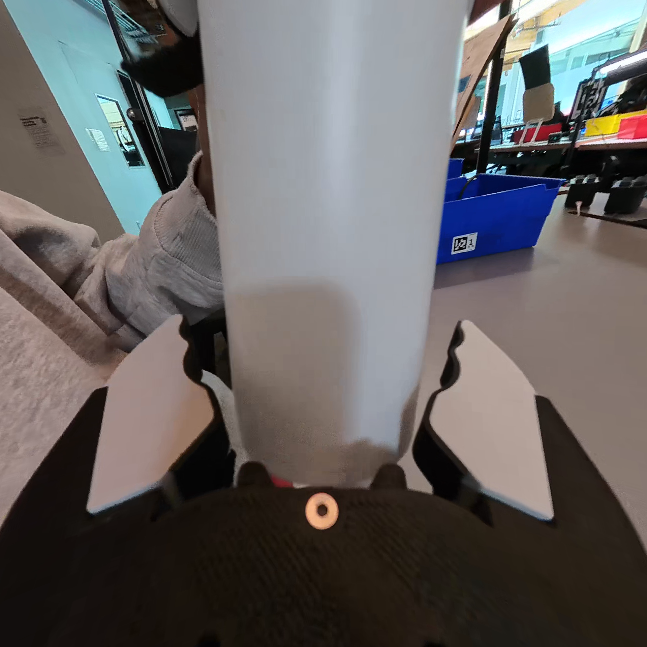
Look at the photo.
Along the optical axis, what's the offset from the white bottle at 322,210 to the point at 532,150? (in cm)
The point at 532,150 is farther by 211.9 cm.

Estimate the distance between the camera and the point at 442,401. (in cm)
Maybe 7.9 cm.

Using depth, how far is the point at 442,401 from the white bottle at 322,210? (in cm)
Roughly 6.2 cm in a straight line.

